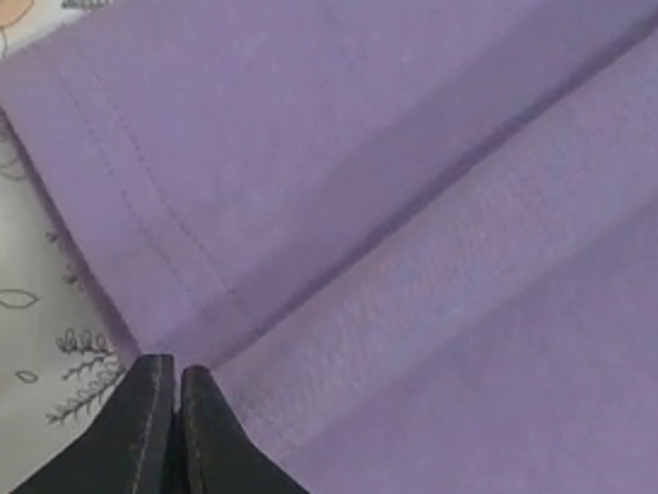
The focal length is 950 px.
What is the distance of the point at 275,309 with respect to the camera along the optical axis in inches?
8.29

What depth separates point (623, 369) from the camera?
230mm

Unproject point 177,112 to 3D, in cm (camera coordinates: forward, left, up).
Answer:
(20.6, 3.4, 3.0)

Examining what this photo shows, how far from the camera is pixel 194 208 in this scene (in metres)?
0.205

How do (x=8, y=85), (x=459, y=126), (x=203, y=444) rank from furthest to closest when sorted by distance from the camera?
(x=459, y=126) > (x=8, y=85) > (x=203, y=444)

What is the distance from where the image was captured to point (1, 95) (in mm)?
198

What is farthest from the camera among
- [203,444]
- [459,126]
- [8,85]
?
[459,126]

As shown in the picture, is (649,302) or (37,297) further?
(649,302)

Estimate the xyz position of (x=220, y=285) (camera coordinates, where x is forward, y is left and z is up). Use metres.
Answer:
(0.206, 0.024, -0.008)

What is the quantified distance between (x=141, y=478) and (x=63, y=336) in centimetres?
11.9

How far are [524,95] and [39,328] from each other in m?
0.122

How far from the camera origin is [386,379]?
0.703 ft

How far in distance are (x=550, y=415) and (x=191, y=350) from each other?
0.275 ft

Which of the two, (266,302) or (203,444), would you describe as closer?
(203,444)

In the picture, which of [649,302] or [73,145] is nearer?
[73,145]

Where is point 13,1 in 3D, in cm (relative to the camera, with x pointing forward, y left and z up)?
(20.2, 7.0, 5.5)

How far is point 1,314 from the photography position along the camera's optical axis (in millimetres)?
201

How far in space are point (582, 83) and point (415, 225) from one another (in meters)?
0.052

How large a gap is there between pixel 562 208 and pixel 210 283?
8.1cm

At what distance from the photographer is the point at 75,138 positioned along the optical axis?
201 mm

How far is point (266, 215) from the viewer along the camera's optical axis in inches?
8.23

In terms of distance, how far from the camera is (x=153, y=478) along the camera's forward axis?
95 mm
